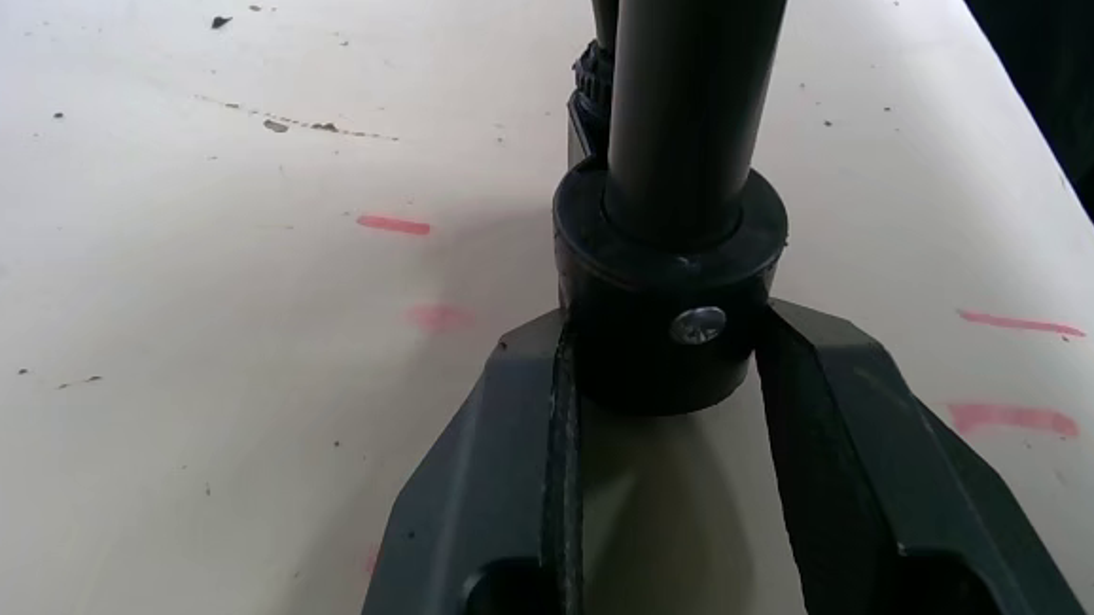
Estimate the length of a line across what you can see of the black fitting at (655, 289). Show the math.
True size ~ 2.3 cm
Edges: (561, 282), (767, 299)
Apparent size = sqrt((767 - 561)**2 + (299 - 282)**2) = 207 px
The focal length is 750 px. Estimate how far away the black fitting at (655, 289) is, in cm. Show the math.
Distance = focal length * true size / apparent size = 750 * 2.3 / 207 = 8.3 cm
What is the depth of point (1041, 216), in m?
0.146
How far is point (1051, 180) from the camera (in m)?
0.156
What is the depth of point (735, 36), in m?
0.065
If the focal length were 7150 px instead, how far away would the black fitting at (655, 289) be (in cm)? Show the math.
Distance = focal length * true size / apparent size = 7150 * 2.3 / 207 = 79.4 cm
